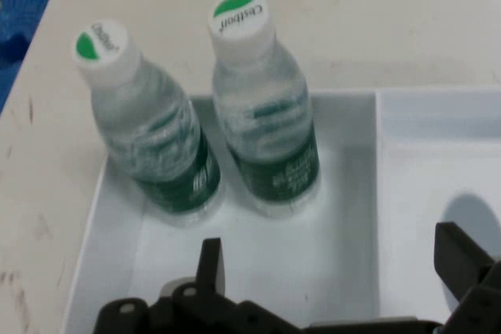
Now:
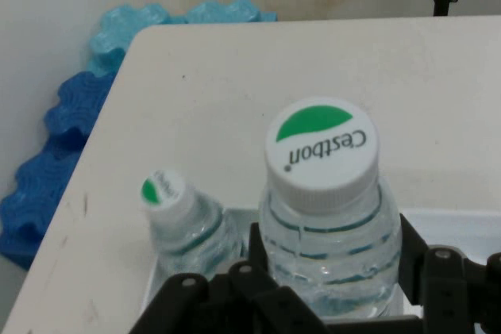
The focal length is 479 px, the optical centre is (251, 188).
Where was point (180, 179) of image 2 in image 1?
[123, 31]
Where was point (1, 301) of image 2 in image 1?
out of view
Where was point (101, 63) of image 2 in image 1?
out of view
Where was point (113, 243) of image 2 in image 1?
[64, 151]
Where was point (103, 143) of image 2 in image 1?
[49, 45]
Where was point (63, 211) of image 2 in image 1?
[5, 119]
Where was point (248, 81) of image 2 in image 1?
out of view
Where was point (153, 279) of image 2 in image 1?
[106, 177]
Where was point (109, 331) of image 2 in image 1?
[63, 244]
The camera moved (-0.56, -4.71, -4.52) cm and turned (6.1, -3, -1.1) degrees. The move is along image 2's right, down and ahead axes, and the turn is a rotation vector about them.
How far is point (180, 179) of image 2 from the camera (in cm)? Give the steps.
In image 1: (123, 31)
Lens distortion: small
With the camera's turn undone = (123, 31) rotated by (-6.1, 3, 1.1) degrees = (155, 85)
Shift in y = 85 − 179 = -94 px
Pixels from centre = 85 − 188 = -103 px
Depth = (focal length × move down − pixels from centre × move ahead) / shift = (479 × (-4.71) − (-103) × (-4.52)) / (-94) = (-2256.09 − 465.56) / (-94) = -2721.65 / (-94) = 29.0 cm
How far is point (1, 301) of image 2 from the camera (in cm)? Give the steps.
In image 1: out of view, so can't triangulate
Depth by eye ≈ 67.6 cm
